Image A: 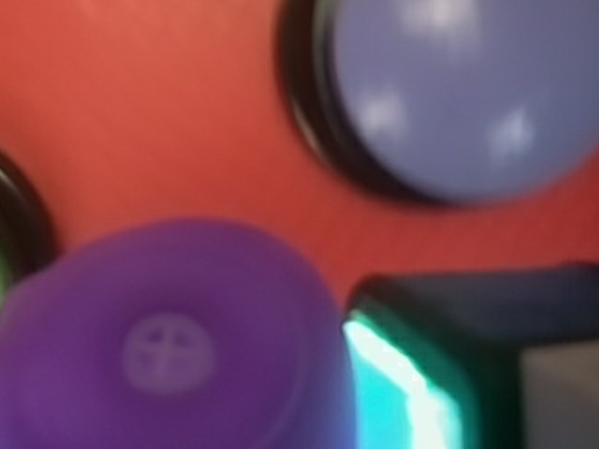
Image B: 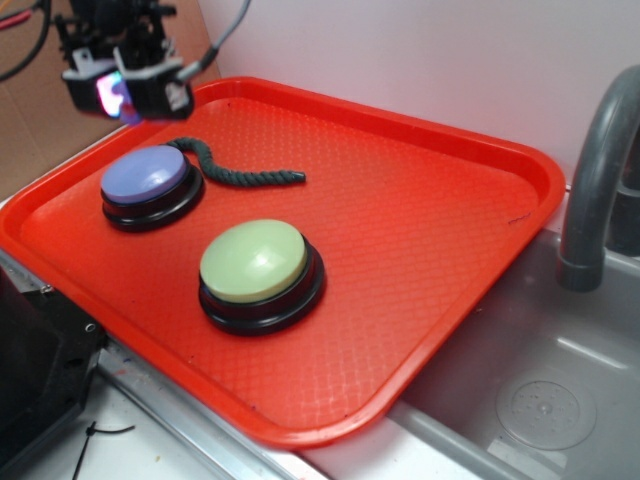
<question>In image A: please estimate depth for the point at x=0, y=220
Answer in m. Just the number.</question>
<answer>0.146</answer>
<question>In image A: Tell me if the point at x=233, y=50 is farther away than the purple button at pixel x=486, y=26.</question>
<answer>yes</answer>
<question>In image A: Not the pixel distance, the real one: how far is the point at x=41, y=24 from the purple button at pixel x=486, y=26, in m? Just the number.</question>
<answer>0.113</answer>
